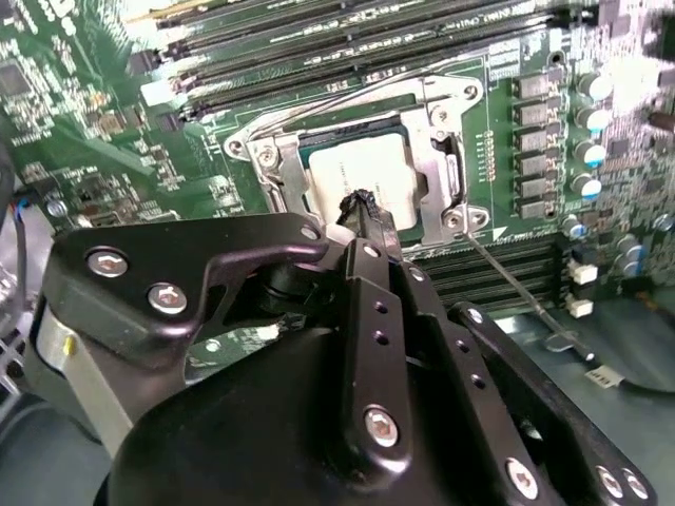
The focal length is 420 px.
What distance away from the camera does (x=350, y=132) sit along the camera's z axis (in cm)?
16.4

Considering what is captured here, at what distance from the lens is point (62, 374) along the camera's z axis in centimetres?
7.7

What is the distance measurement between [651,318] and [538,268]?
6.0cm

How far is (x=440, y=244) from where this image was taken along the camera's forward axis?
0.20 m

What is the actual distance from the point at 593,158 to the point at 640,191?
1.47 inches

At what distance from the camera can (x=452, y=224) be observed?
186 mm

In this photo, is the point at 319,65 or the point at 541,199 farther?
the point at 541,199

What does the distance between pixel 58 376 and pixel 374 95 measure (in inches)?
5.30

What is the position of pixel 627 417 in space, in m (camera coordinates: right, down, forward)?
(0.119, 0.069, 0.168)

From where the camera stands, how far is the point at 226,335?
230 millimetres

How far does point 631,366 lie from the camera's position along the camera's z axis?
0.600ft

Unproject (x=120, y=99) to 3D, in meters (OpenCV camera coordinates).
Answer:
(-0.085, -0.059, 0.163)

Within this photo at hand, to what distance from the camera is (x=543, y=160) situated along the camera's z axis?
168mm

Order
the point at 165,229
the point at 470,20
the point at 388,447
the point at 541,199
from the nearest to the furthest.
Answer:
1. the point at 388,447
2. the point at 165,229
3. the point at 470,20
4. the point at 541,199

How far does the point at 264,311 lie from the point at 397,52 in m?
0.10

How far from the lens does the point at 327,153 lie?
0.17 meters

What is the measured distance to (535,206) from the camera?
0.18 meters

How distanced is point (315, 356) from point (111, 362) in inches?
1.41

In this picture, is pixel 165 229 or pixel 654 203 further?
pixel 654 203

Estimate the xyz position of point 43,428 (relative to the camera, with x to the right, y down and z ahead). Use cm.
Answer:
(-16.7, 10.2, 23.6)

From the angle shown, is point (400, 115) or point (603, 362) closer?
point (400, 115)

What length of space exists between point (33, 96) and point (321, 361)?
163 millimetres

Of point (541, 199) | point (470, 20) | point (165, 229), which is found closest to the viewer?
point (165, 229)
